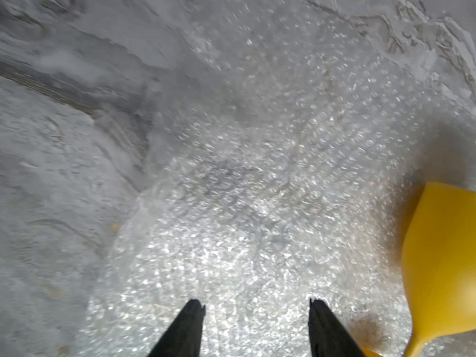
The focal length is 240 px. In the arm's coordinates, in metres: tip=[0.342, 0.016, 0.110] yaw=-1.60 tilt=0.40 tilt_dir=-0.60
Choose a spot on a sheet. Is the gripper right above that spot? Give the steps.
Sheet: pixel (253, 201)
Going straight down, the gripper lands at: (231, 233)
Offset right in the image ≈ 0.018 m
Offset up in the image ≈ 0.025 m
Image right, in the arm's axes = (cos(yaw), sin(yaw)) = (cos(-1.60), sin(-1.60)) = (-0.029, -1.000)
Image up, in the arm's axes = (-sin(yaw), cos(yaw)) = (1.000, -0.029)
Move = offset right * image right + offset up * image up = 0.018 * (-0.029, -1.000) + 0.025 * (1.000, -0.029) = (0.024, -0.019) m
New position = tip + move = (0.342, 0.016) + (0.024, -0.019) = (0.366, -0.003) m
Distance to move = sqrt(0.024^2 + (-0.019)^2) = 0.031 m
Lined up (within 0.02 m)? 0.031 >= 0.02, so no
